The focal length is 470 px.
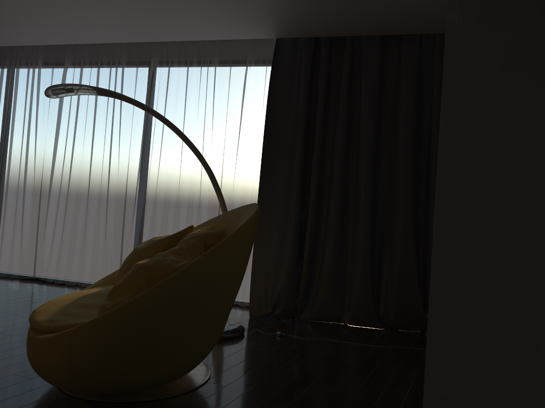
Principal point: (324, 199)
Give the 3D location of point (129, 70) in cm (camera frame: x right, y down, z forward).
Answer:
(-210, -139, 507)

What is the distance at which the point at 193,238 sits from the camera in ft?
8.35

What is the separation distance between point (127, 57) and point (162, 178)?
1.42 metres

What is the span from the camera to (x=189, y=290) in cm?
202

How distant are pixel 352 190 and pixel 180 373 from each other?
235cm

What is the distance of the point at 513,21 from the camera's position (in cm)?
66

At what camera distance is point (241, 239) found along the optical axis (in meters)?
2.26

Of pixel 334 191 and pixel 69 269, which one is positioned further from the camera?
pixel 69 269

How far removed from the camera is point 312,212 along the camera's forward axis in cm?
413

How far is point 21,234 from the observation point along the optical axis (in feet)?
17.2

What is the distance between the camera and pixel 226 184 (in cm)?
474

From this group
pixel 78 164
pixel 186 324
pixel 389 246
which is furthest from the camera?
pixel 78 164

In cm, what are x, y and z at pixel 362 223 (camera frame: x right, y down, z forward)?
(33, 21, 400)

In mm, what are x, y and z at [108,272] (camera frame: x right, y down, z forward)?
(-2292, 778, 4986)

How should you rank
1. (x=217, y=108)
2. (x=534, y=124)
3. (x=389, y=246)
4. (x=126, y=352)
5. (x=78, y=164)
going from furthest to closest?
(x=78, y=164) → (x=217, y=108) → (x=389, y=246) → (x=126, y=352) → (x=534, y=124)

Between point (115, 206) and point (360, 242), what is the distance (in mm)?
2775

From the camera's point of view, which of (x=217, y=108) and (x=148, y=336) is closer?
(x=148, y=336)

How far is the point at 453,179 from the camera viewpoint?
67cm

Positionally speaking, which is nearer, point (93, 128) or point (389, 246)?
point (389, 246)

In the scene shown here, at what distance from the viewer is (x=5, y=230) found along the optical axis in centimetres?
531

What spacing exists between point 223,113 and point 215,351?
8.29 feet

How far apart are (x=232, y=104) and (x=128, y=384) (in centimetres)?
324

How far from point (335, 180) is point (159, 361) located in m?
2.37
